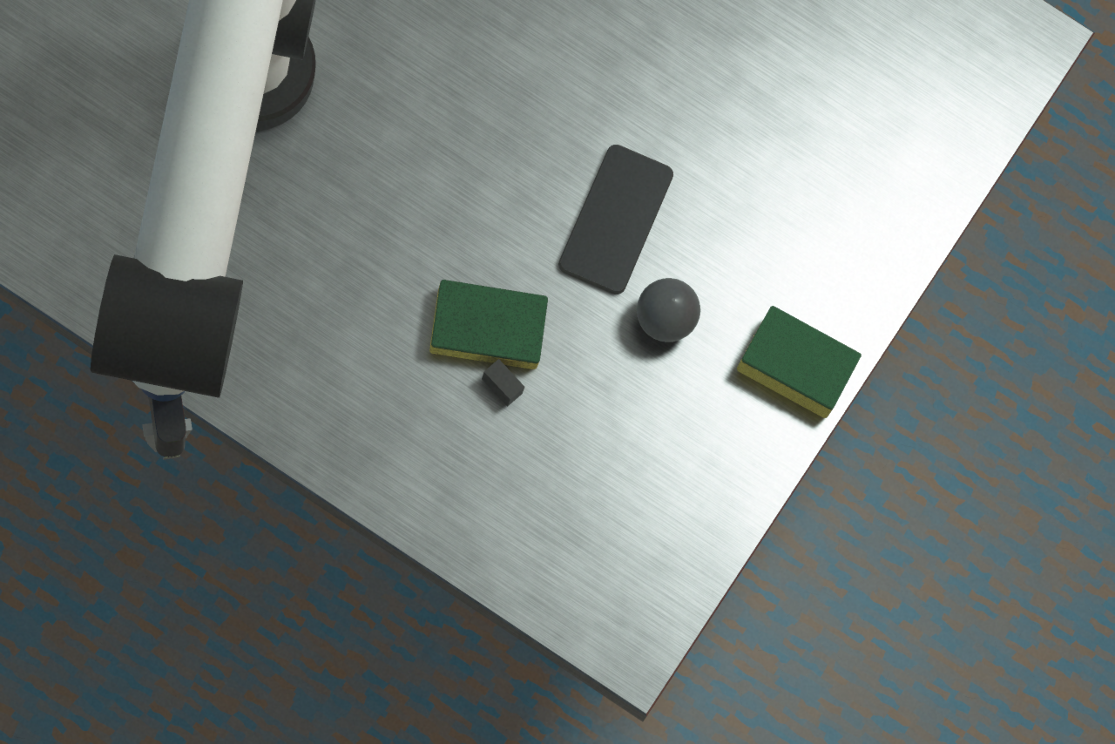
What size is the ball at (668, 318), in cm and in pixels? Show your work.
Real span ≈ 6.6 cm
Opposite edges: (668, 278), (668, 341)
Apparent span = 341 − 278 = 63 px
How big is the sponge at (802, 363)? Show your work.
Real span ≈ 10.8 cm
Opposite edges: (753, 337), (844, 386)
Apparent span = √((844 − 753)² + (386 − 337)²) = 103 px
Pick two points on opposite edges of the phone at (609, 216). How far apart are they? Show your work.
Real span ≈ 7.4 cm
Opposite edges: (583, 205), (648, 233)
Apparent span = √((648 − 583)² + (233 − 205)²) = 71 px
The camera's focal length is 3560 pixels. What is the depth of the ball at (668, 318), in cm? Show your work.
Depth = focal length × real span / apparent span = 3560 × 6.6 / 63 = 373.0 cm
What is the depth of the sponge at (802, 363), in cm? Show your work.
Depth = focal length × real span / apparent span = 3560 × 10.8 / 103 = 373.3 cm
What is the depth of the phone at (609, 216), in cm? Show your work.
Depth = focal length × real span / apparent span = 3560 × 7.4 / 71 = 371.0 cm
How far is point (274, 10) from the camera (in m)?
3.071
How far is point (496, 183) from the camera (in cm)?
376.5
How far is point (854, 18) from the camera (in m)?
3.874
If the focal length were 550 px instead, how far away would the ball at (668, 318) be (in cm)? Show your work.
Depth = focal length × real span / apparent span = 550 × 6.6 / 63 = 57.6 cm
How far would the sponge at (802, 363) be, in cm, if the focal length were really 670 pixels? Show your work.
Depth = focal length × real span / apparent span = 670 × 10.8 / 103 = 70.3 cm
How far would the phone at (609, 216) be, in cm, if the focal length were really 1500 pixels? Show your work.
Depth = focal length × real span / apparent span = 1500 × 7.4 / 71 = 156.3 cm
